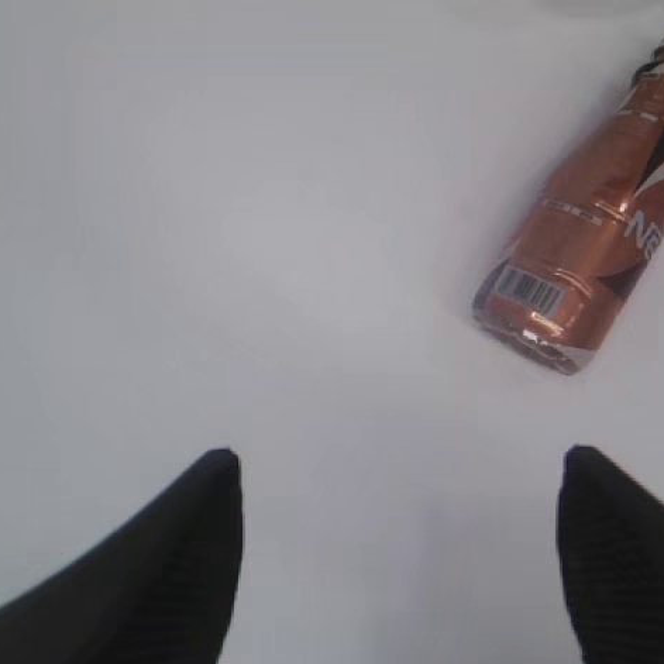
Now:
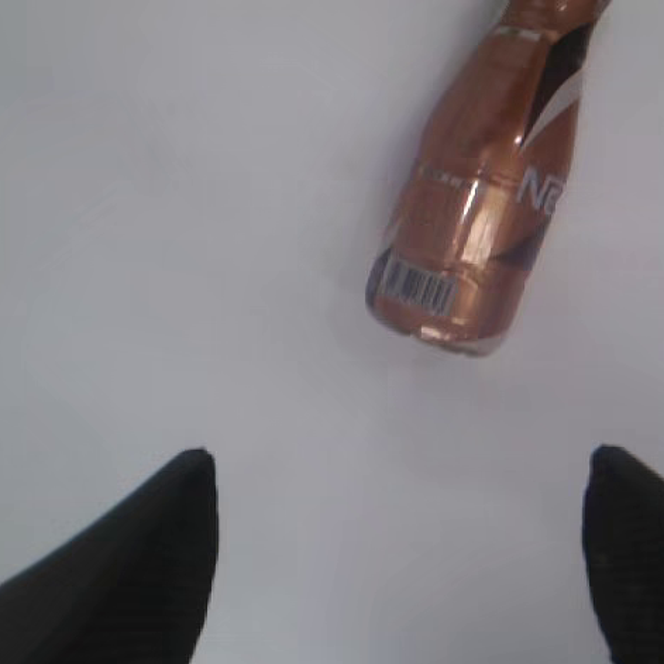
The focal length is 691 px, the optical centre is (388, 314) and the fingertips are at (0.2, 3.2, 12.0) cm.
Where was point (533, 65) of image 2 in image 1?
[650, 137]
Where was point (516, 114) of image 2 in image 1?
[633, 168]
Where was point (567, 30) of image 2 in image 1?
out of view
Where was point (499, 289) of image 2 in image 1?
[597, 308]
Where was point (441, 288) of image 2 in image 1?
[550, 293]
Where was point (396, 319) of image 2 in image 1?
[504, 317]
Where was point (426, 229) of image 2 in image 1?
[543, 244]
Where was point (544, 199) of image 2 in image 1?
[646, 242]
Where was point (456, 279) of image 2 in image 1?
[564, 288]
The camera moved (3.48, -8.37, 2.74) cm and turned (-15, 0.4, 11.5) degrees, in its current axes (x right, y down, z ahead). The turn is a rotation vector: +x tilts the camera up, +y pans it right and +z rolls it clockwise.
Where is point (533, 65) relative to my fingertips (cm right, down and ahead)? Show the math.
Match in image 1: (650, 137)
Lens distortion: small
Corrected for the turn = (650, 137) rotated by (15, -0.4, -11.5) degrees = (611, -130)
Parallax in y = -130 − 65 = -195 px
Pixels from centre = -130 − 314 = -444 px
Depth = (focal length × move down − pixels from centre × move ahead) / parallax = (691 × (-8.37) − (-444) × 2.74) / (-195) = (-5783.67 − (-1216.56)) / (-195) = -4567.11 / (-195) = 23.4 cm
Right of the camera = (x − centre x) × depth / focal length = (533 − 388) × 23.4 / 691 = 4.9 cm
Down from the camera = (y − centre y) × depth / focal length = (65 − 314) × 23.4 / 691 = -8.4 cm
Offset = (right, down, depth) − fingertips = (4.9, -8.4, 23.4) − (0.2, 3.2, 12.0) = (4.7, -11.6, 11.4) cm
If I closed now, would that point be between the fingertips? no
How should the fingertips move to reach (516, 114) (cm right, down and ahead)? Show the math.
Match in image 1: (633, 168)
Lens distortion: small
Corrected for the turn = (633, 168) rotated by (15, -0.4, -11.5) degrees = (597, -88)
Parallax in y = -88 − 114 = -202 px
Pixels from centre = -88 − 314 = -402 px
Depth = (focal length × move down − pixels from centre × move ahead) / parallax = (691 × (-8.37) − (-402) × 2.74) / (-202) = (-5783.67 − (-1101.48)) / (-202) = -4682.19 / (-202) = 23.2 cm
Right of the camera = (x − centre x) × depth / focal length = (516 − 388) × 23.2 / 691 = 4.3 cm
Down from the camera = (y − centre y) × depth / focal length = (114 − 314) × 23.2 / 691 = -6.7 cm
Offset = (right, down, depth) − fingertips = (4.3, -6.7, 23.2) − (0.2, 3.2, 12.0) = (4.1, -9.9, 11.2) cm
If I closed now, would that point be between the fingertips? no
